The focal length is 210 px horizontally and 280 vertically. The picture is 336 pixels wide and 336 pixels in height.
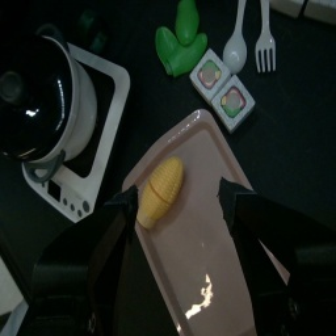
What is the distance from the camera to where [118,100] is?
27.4cm

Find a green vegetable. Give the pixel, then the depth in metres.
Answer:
(183, 40), 0.273 metres

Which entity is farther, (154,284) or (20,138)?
(154,284)

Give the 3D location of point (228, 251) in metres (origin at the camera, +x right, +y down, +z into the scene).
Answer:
(0.073, 0.077, 0.249)

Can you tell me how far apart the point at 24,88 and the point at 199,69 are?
7.74 inches

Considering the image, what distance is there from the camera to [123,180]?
297 millimetres

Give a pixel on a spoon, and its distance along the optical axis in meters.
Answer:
[238, 40], 0.259 meters

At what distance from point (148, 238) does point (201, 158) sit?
107 mm

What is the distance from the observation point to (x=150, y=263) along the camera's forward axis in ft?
0.88

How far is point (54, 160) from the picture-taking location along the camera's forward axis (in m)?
0.24

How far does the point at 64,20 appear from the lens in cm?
35.9

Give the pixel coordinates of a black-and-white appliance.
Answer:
(117, 97)

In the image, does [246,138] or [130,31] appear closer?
[246,138]

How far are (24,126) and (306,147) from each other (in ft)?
1.02

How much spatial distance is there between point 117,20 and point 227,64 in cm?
18.5

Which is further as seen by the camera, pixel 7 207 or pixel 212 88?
pixel 7 207

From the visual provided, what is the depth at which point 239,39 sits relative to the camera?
10.20 inches

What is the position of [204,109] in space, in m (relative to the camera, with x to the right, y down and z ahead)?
(0.045, -0.055, 0.263)

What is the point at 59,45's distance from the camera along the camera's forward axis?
239 mm

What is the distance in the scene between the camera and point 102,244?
0.08 m
